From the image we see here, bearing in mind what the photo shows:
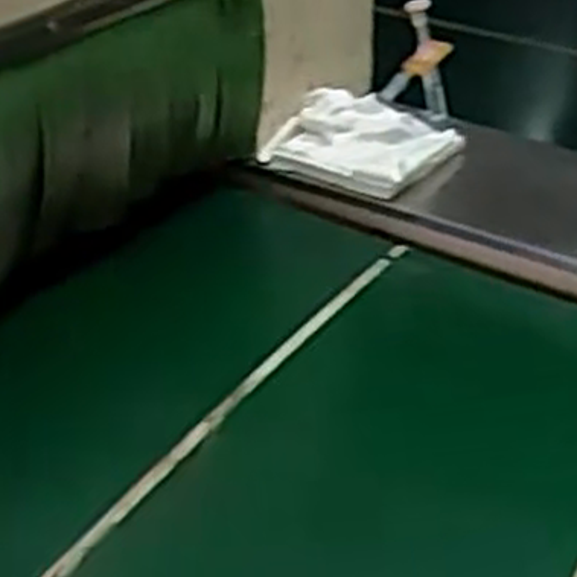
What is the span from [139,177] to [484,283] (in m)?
0.337

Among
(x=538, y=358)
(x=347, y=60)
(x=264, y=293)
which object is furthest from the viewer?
(x=347, y=60)

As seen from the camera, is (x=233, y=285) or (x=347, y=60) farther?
(x=347, y=60)

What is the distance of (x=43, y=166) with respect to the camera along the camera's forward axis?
0.980m

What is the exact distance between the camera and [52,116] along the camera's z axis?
0.957 metres

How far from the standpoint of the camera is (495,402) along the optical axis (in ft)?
3.039

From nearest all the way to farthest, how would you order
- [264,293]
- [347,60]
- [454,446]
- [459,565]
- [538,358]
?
[459,565] → [454,446] → [538,358] → [264,293] → [347,60]

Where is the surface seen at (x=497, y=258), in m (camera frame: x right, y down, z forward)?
(0.200, -0.029, 1.126)

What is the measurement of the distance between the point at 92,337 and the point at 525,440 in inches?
15.34

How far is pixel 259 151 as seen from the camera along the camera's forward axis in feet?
4.031

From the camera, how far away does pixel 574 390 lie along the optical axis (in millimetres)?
945

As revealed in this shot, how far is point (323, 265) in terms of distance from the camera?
1142 mm

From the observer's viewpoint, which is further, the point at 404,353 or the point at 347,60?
the point at 347,60

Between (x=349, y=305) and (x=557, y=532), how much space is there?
0.327 meters

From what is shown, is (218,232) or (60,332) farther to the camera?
(218,232)

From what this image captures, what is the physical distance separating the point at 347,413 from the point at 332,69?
48.4cm

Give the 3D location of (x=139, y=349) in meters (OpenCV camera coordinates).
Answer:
(-0.129, 0.053, 1.046)

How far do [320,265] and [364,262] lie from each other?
0.140ft

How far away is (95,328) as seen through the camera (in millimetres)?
1052

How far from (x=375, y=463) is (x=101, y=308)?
0.326 m

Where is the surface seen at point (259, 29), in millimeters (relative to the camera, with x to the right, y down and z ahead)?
(-28, -253, 1168)

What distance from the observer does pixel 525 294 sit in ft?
3.557

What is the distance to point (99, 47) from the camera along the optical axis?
979 mm
